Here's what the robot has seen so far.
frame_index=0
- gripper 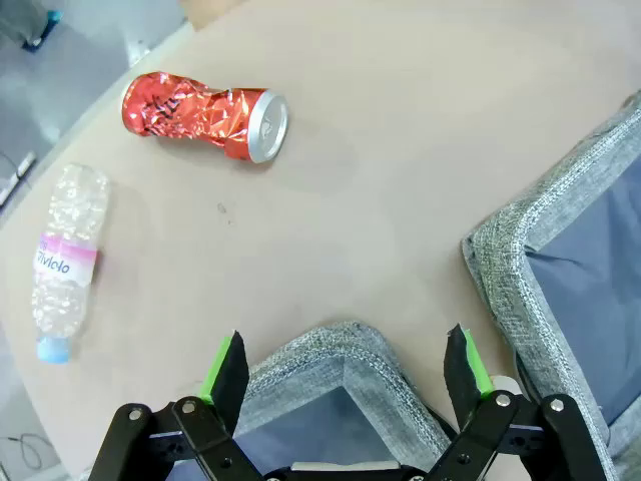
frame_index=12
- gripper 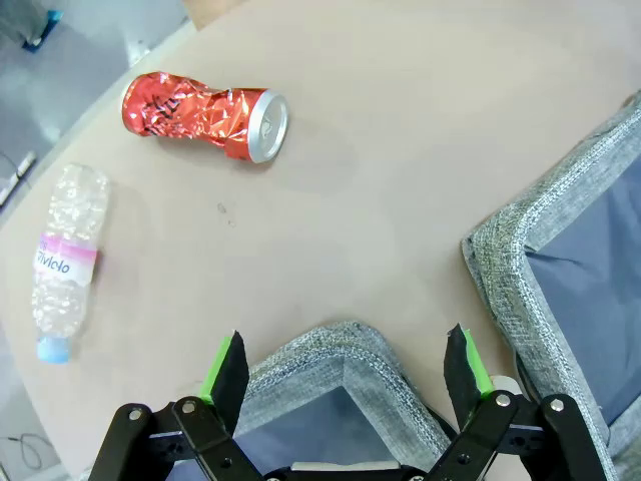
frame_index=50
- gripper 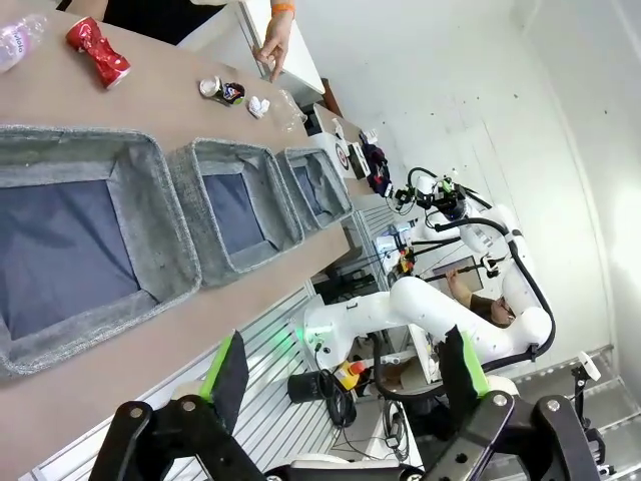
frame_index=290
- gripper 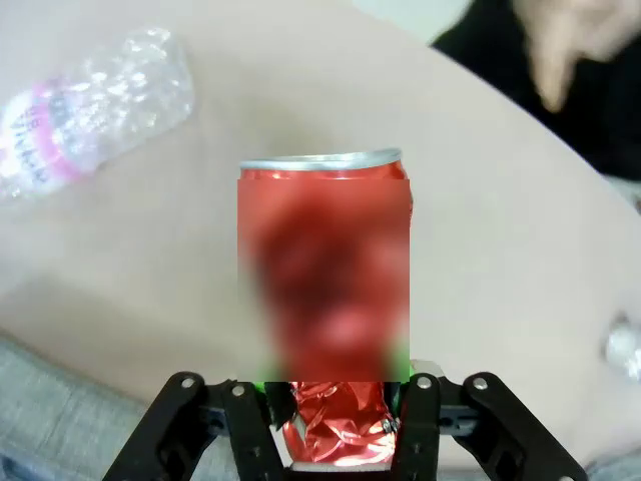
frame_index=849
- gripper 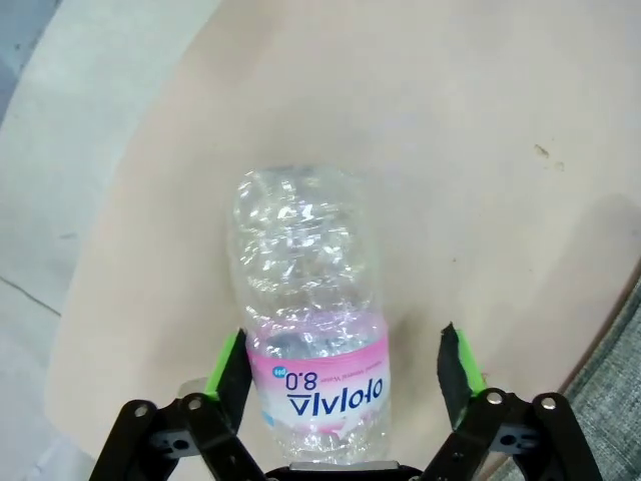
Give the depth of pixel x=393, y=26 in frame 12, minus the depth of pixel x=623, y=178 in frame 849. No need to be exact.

10 centimetres

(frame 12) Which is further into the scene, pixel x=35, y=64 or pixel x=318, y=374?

pixel x=35, y=64

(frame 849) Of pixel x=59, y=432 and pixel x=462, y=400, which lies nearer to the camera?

pixel x=462, y=400

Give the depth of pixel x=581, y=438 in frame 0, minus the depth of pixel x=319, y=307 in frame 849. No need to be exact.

-5 centimetres

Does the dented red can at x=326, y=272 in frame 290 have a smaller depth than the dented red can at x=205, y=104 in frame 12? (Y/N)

Y

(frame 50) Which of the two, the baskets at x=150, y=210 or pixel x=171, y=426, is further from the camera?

the baskets at x=150, y=210

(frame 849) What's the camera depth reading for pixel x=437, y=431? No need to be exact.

18 centimetres

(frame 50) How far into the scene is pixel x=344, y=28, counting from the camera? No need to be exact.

284 centimetres

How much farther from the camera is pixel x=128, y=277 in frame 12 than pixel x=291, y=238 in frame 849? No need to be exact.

15 centimetres

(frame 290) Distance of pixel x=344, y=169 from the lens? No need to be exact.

9 centimetres

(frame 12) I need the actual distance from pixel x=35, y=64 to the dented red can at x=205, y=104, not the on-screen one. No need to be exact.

230 centimetres

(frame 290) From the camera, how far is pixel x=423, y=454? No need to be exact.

8 centimetres

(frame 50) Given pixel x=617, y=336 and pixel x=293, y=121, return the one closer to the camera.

pixel x=293, y=121

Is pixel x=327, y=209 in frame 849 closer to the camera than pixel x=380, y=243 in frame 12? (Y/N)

Y

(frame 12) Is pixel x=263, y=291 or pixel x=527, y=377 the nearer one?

pixel x=527, y=377

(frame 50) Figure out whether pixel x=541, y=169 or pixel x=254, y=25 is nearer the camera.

pixel x=254, y=25

